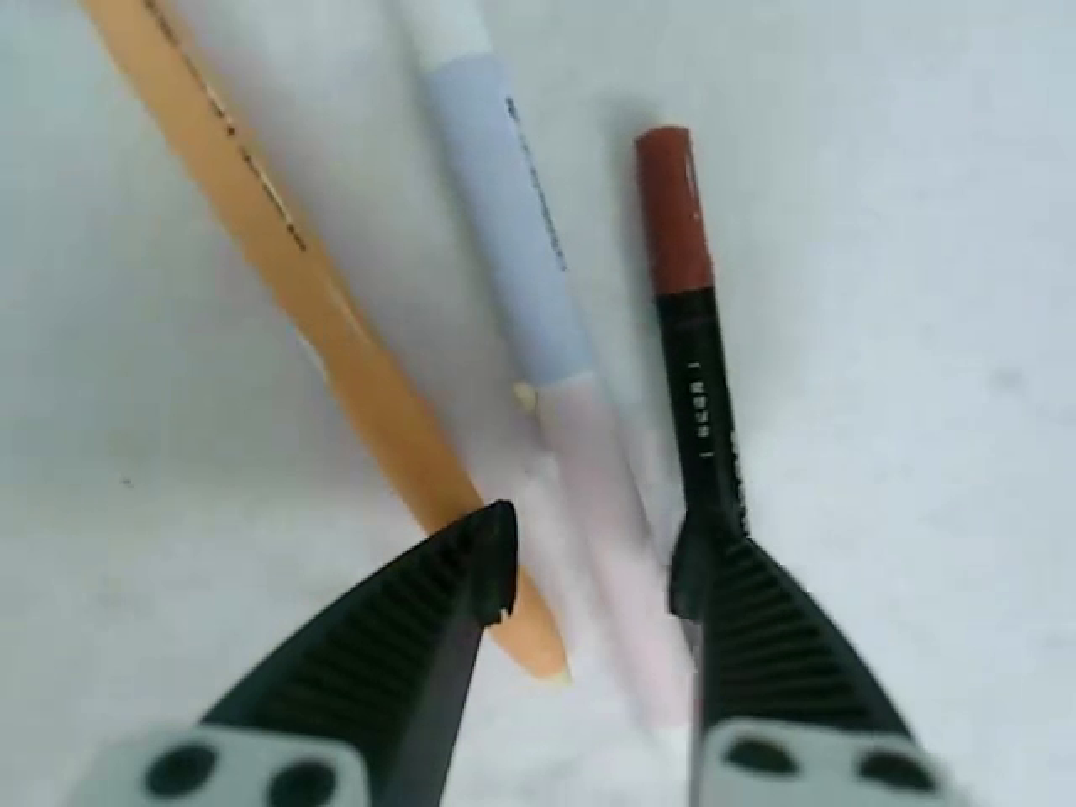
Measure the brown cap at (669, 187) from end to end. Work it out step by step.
Real size: about 2.6 cm
Endpoints: (660, 127), (685, 290)
Size in the image = sqrt((685 - 660)^2 + (290 - 127)^2) = 165 px
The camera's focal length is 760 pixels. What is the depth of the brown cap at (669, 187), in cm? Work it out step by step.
Depth = focal length * real size / size in the image = 760 * 2.6 / 165 = 12.0 cm
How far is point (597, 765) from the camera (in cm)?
15.3
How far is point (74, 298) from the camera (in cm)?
11.8
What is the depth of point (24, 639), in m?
0.13
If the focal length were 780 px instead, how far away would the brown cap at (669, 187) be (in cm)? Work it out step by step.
Depth = focal length * real size / size in the image = 780 * 2.6 / 165 = 12.3 cm
